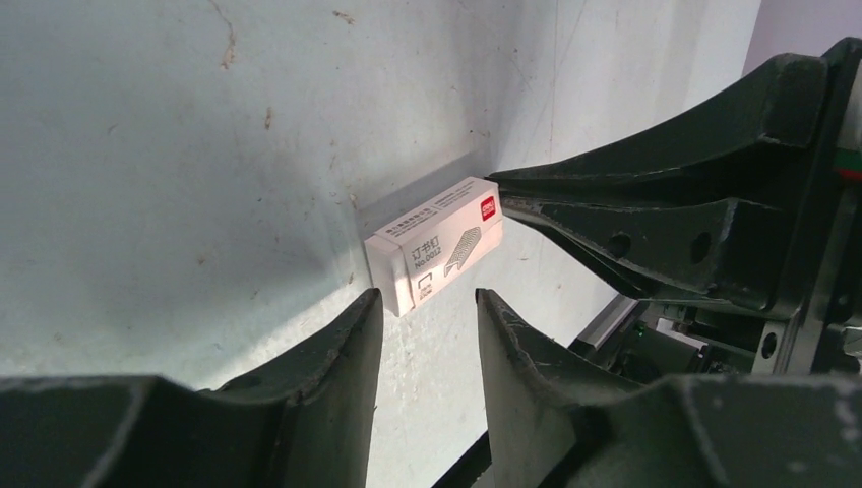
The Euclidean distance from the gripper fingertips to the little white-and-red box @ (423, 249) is 2 centimeters.
